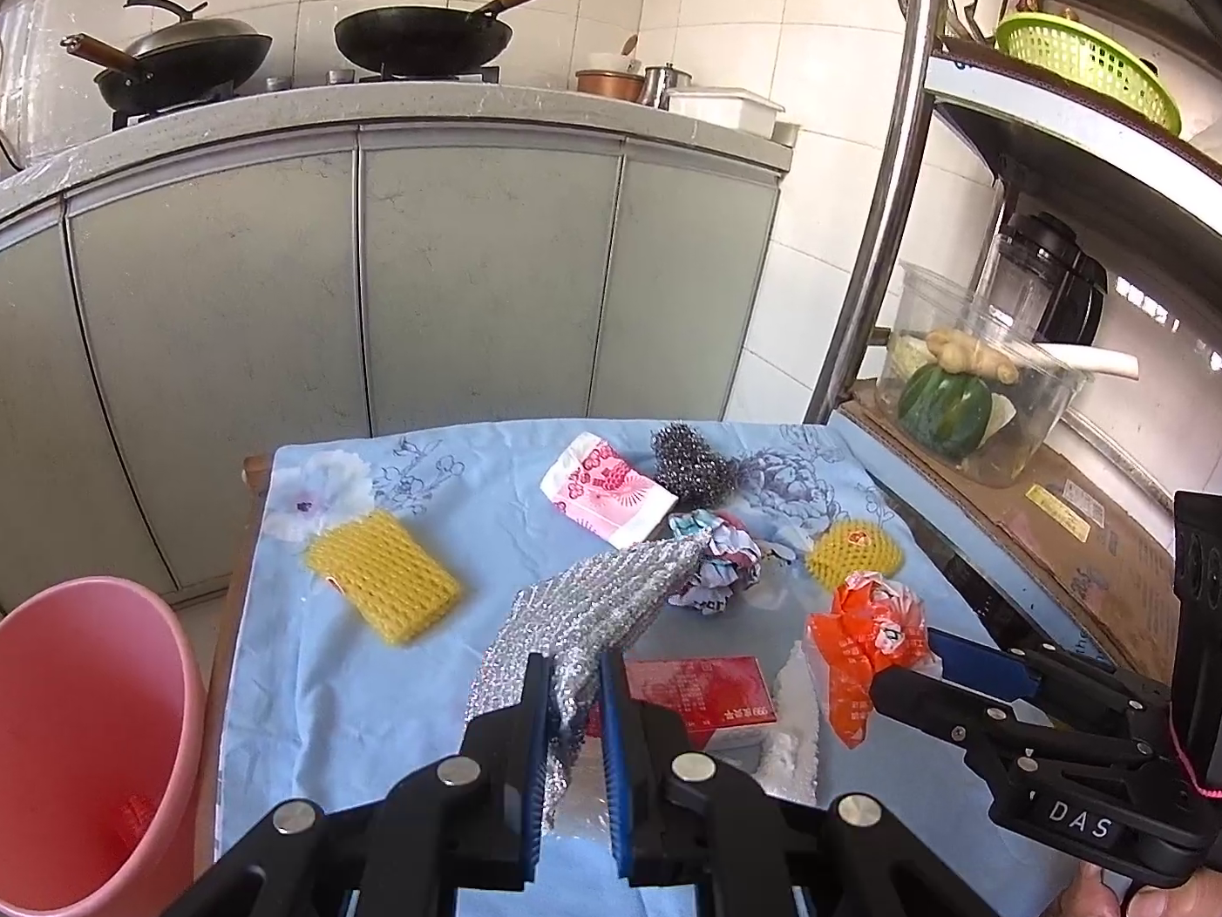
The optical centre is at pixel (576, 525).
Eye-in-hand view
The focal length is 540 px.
Question: What is the 3D position of the pink-and-white packet relative to the camera, given as x, y, z in cm with axes x right, y down, z forward?
Answer: (0.9, -3.3, 34.9)

